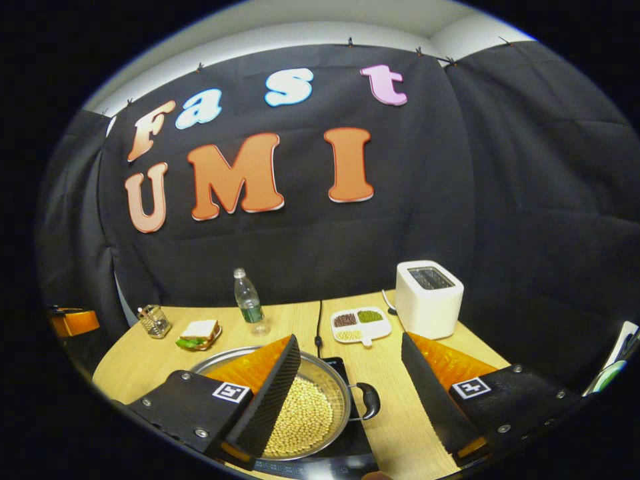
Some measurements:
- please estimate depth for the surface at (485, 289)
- 65.7 cm
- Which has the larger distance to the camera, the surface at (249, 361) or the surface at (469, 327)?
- The surface at (469, 327)
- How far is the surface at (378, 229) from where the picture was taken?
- 72.5 cm
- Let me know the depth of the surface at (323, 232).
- 72.0 cm
